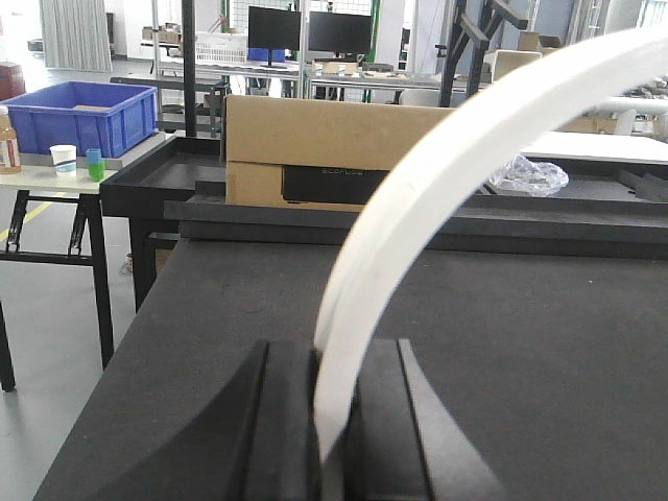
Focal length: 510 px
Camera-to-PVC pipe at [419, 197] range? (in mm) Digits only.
81

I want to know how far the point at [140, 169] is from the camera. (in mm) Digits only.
1534

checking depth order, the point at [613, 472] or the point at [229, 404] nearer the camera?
point at [229, 404]

